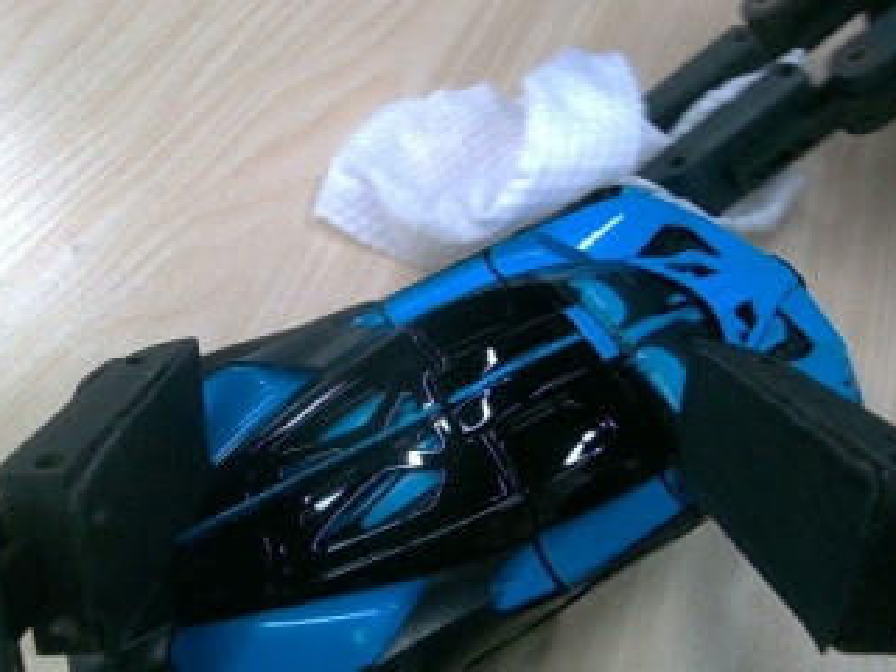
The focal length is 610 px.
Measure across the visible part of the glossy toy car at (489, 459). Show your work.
True size ≈ 6.1 cm
Edge pixels: (417, 286), (552, 609)
Apparent size = √((552 - 417)² + (609 - 286)²) = 350 px
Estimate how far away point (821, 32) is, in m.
0.144
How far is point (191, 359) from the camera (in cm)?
8.6
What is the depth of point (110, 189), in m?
0.172
